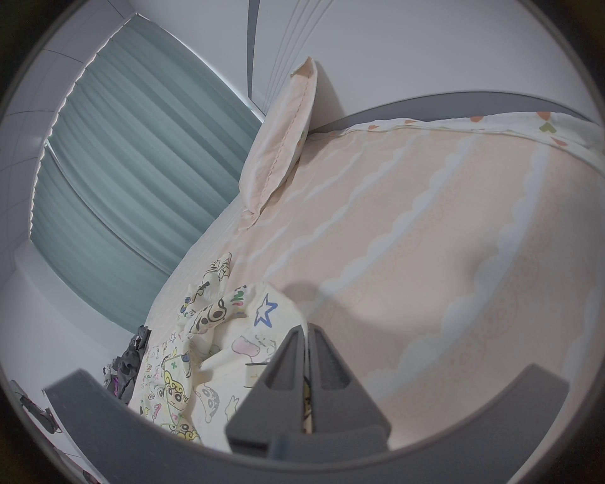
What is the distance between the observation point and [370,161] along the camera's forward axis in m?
0.204

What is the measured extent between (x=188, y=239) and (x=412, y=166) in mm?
1760

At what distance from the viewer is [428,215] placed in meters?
0.107

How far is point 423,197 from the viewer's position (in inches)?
4.63

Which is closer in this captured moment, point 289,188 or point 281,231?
point 281,231

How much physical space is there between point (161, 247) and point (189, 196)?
2.031ft

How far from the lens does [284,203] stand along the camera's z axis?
311mm

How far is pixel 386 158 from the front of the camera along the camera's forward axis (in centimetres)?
18.4

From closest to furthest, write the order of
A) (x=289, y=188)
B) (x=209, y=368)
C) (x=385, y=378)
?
(x=385, y=378)
(x=209, y=368)
(x=289, y=188)

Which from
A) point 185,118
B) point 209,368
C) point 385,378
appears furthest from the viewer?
point 185,118

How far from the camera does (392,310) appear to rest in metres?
0.087

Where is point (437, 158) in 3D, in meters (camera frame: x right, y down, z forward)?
(0.140, -0.086, 0.126)

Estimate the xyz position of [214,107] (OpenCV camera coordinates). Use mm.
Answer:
(-738, -1137, 1023)

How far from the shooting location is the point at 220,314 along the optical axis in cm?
15.2

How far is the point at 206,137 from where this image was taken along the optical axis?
1107 millimetres

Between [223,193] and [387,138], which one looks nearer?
[387,138]

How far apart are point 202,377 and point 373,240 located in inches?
8.60

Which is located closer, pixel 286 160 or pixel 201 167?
pixel 286 160

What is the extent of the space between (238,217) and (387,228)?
456 millimetres

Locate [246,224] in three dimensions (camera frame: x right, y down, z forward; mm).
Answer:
(-132, -42, 373)

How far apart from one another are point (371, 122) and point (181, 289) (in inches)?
30.73

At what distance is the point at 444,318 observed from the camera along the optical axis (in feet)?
0.209

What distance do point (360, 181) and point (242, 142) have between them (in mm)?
1461
